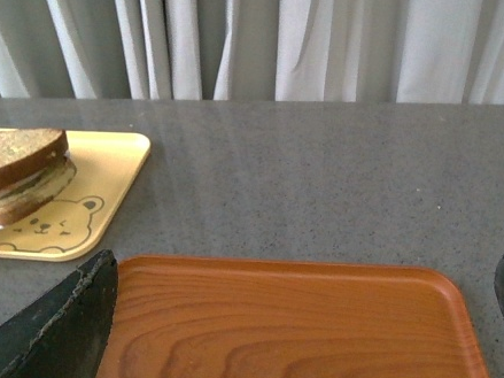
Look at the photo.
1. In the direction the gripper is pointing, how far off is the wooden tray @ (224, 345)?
About 6.2 inches
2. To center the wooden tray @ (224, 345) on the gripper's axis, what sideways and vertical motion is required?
1.7 inches to the left / 9.0 inches down
